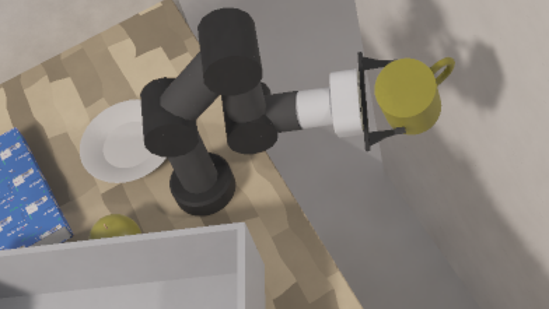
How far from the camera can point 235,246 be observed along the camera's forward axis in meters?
1.130

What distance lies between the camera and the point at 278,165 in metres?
2.326

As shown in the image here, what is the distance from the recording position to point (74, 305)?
1214 mm

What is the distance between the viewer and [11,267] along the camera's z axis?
45.94 inches

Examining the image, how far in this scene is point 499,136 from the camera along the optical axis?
1368 mm

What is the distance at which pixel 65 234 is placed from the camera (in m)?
1.273

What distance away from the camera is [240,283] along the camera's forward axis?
41.35 inches

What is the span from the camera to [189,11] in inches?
106.21
